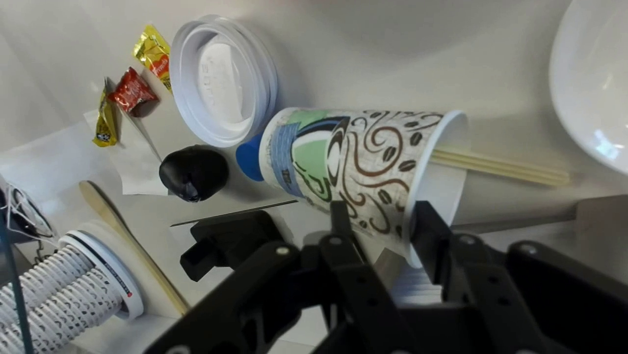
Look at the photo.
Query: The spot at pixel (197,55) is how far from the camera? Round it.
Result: 11 in
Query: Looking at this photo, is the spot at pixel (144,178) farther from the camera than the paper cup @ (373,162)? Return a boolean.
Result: true
